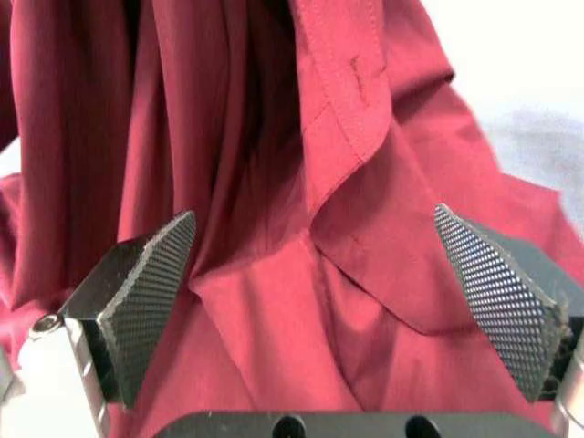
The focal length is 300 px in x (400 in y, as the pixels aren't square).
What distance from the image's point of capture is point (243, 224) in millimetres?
190

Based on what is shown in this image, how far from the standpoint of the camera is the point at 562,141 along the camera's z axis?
228 millimetres

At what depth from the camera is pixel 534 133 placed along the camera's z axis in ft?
0.77

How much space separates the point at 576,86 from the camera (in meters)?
0.25

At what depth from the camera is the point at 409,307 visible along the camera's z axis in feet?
0.52

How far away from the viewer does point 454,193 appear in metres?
0.17
